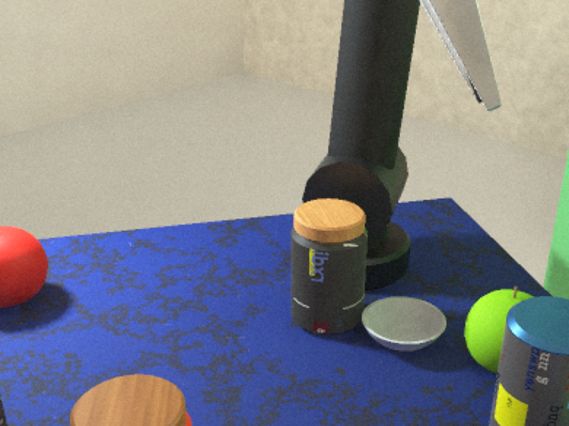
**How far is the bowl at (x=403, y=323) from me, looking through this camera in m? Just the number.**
0.680

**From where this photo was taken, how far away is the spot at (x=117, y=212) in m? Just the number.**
2.793

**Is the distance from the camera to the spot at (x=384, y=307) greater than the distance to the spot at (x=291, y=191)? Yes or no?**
no

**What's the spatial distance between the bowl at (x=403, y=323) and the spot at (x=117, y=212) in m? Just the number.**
2.231

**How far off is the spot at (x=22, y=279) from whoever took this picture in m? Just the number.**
0.692

